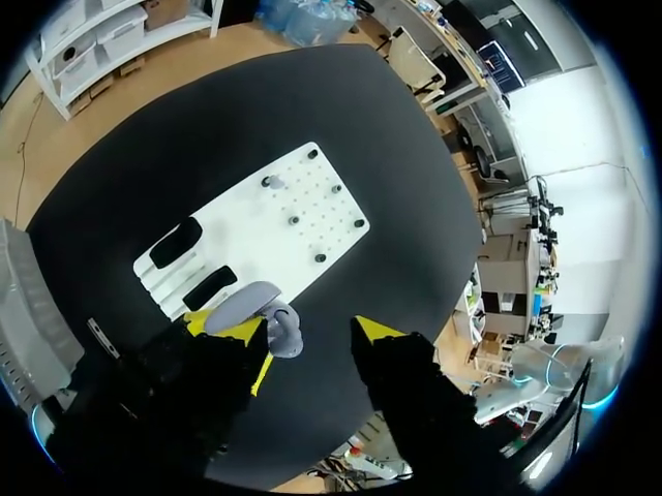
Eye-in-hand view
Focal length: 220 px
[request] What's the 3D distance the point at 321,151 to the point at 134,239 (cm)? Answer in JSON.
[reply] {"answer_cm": 28.5}
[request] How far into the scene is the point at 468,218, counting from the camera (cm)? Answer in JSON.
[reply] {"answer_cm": 49.4}
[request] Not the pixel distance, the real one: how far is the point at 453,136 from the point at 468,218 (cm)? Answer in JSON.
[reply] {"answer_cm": 171.4}
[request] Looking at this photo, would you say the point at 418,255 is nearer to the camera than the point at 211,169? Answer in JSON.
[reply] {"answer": false}
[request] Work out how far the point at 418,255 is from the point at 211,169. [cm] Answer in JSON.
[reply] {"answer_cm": 37.2}
